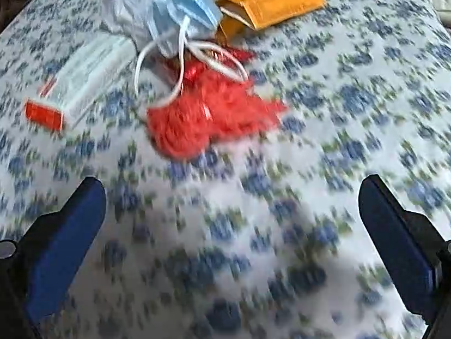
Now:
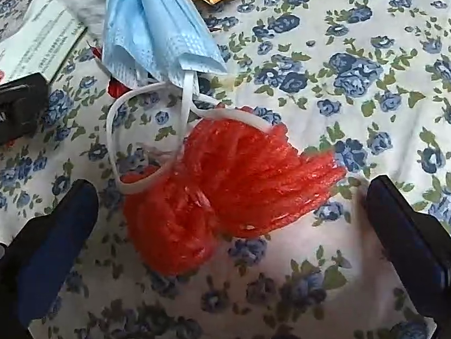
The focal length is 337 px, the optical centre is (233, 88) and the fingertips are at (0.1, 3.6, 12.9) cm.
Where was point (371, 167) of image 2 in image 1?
[368, 161]
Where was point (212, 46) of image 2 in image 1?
[251, 70]
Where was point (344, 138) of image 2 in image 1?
[350, 140]
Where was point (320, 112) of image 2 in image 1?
[332, 123]
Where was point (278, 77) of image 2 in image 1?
[303, 98]
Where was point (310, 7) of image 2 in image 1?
[326, 50]
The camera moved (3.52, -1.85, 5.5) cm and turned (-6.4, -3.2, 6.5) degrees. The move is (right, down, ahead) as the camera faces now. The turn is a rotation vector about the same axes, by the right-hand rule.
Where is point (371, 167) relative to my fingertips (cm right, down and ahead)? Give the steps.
Same point in image 1: (368, 161)
Lens distortion: large, but it has little effect on this depth
Corrected for the turn = (368, 161) rotated by (6.4, 3.2, -6.5) degrees = (393, 107)
Disparity in y = 107 - 167 = -60 px
Pixels from centre = 107 - 88 = 19 px
Depth = (focal length * move down - pixels from centre * move ahead) / disparity = (337 * (-1.85) - 19 * 5.5) / (-60) = (-623.45 - 104.5) / (-60) = -727.95 / (-60) = 12.1 cm
Right of the camera ≈ 5.4 cm
Down from the camera ≈ 3.1 cm
From the fingertips = (right, down, depth) - fingertips = (5.4, 3.1, 12.1) - (0.1, 3.6, 12.9) = (5.3, -0.5, -0.8) cm
Between the fingers? no
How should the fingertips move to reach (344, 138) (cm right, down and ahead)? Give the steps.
Same point in image 1: (350, 140)
Lens distortion: small
Corrected for the turn = (350, 140) rotated by (6.4, 3.2, -6.5) degrees = (373, 88)
Disparity in y = 88 - 138 = -50 px
Pixels from centre = 88 - 88 = 0 px
Depth = (focal length * move down - pixels from centre * move ahead) / disparity = (337 * (-1.85) - 0 * 5.5) / (-50) = (-623.45 - 0) / (-50) = -623.45 / (-50) = 12.5 cm
Right of the camera ≈ 4.3 cm
Down from the camera ≈ 1.9 cm
From the fingertips = (right, down, depth) - fingertips = (4.3, 1.9, 12.5) - (0.1, 3.6, 12.9) = (4.2, -1.7, -0.4) cm
Between the fingers? maybe
